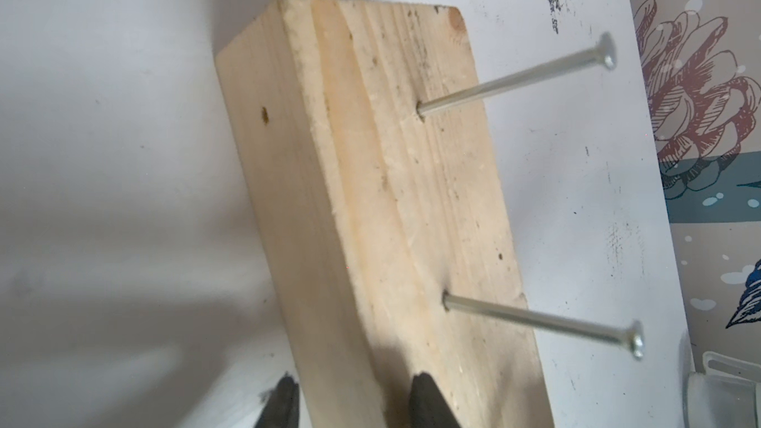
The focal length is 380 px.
<question>hand lined up w/ the wooden block seen at (x=373, y=185) to within 3 centimeters? Yes or no?</question>
<answer>No.</answer>
<question>How much approach distance remains between the fingertips and the wooden block seen at (x=373, y=185)?</question>
<answer>Roughly 2.2 centimeters.</answer>
